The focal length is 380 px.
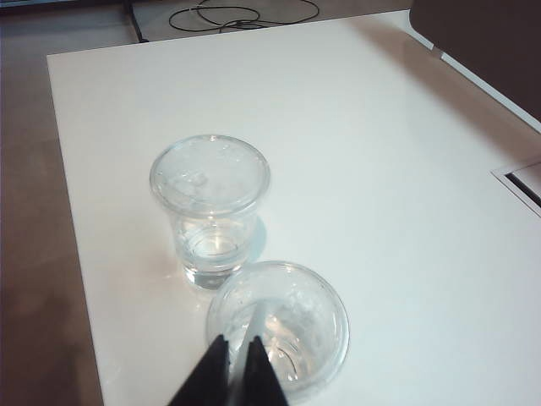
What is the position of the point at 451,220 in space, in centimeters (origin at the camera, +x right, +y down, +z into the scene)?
(22.6, 2.4, 49.4)

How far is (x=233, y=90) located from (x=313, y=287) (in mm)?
463

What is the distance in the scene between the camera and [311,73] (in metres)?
0.709

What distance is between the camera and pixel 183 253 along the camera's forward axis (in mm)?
350

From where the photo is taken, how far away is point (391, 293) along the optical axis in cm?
41.7

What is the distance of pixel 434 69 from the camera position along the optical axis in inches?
29.60

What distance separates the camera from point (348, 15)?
257.7 centimetres

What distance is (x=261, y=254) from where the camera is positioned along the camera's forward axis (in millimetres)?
437

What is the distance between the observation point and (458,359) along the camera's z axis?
0.374 meters

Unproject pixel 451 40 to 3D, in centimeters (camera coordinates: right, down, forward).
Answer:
(33.1, -30.3, 72.5)

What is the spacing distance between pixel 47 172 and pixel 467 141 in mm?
1470

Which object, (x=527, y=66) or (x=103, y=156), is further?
(x=527, y=66)

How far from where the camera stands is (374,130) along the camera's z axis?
607 millimetres

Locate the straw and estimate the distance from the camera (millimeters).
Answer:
(252, 322), 261 millimeters

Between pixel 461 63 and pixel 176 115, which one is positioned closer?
pixel 176 115

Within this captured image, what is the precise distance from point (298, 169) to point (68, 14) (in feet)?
8.197

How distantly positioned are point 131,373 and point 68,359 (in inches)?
33.61

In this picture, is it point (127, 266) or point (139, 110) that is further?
point (139, 110)
